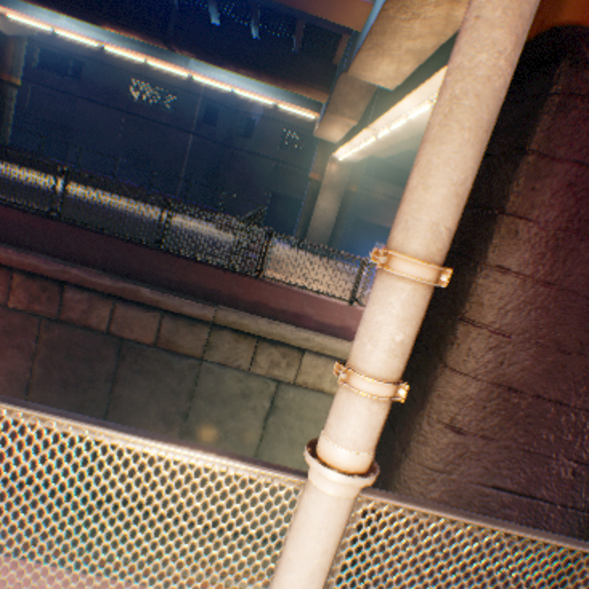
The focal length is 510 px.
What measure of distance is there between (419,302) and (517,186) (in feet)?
7.48

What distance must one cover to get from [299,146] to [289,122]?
2.10 m

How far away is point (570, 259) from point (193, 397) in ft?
36.4

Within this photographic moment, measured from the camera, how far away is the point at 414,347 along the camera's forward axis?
4.51 meters

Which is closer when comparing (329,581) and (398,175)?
(329,581)

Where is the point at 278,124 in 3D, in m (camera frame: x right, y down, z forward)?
(-1.30, -13.80, 43.51)

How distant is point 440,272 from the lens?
176 centimetres

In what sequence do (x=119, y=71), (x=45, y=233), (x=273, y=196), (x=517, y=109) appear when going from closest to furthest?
1. (x=517, y=109)
2. (x=45, y=233)
3. (x=119, y=71)
4. (x=273, y=196)

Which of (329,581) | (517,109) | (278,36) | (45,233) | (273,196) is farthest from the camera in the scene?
(273,196)

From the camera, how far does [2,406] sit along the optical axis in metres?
1.84

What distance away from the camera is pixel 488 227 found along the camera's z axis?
3.74 meters

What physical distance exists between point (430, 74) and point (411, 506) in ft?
35.2

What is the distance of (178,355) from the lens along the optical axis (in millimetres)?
13002

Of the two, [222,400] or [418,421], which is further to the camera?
[222,400]

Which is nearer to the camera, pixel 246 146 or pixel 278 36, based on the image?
pixel 278 36

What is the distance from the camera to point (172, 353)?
13.0m

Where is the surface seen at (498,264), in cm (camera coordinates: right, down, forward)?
(144, -20, 362)

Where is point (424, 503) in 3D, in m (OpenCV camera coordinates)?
(0.52, 0.85, 2.00)

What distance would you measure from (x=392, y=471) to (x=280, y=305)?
9.01 meters

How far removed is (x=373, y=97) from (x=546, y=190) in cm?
1759

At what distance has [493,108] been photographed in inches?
64.3

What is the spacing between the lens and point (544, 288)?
358 centimetres

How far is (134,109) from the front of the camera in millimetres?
43037
